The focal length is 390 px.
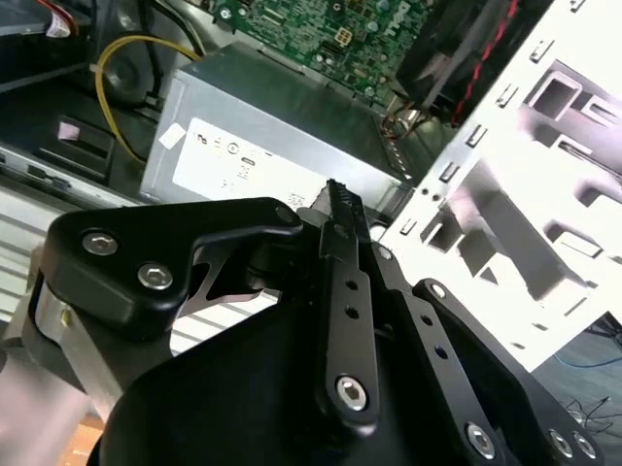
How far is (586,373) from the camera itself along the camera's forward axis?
5.682 feet

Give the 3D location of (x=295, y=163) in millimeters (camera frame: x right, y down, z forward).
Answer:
(-8, -37, 215)

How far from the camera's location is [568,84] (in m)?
0.292

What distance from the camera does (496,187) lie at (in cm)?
37.9

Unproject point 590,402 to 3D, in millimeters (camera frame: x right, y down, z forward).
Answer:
(1360, 837, 1844)

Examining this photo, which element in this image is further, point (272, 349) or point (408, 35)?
point (408, 35)

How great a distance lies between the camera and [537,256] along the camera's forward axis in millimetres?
296

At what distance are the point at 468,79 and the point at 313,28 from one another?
166 mm

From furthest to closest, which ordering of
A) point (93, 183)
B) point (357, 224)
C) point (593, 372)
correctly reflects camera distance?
point (593, 372)
point (93, 183)
point (357, 224)

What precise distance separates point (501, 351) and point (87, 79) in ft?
1.249

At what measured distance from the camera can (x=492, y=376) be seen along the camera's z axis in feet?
0.318

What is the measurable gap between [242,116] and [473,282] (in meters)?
0.355

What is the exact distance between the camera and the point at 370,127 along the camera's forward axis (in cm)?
28.8

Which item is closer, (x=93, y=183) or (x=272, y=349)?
(x=272, y=349)

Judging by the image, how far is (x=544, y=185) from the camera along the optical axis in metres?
0.375

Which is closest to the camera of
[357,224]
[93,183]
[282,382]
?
[282,382]

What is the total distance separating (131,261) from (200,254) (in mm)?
19

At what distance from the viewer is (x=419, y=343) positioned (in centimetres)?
8.6

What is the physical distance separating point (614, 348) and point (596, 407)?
16.93 inches

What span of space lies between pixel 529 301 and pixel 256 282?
1.486ft

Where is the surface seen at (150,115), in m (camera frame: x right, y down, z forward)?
(-0.149, -0.107, 0.357)

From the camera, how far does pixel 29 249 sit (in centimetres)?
44.9
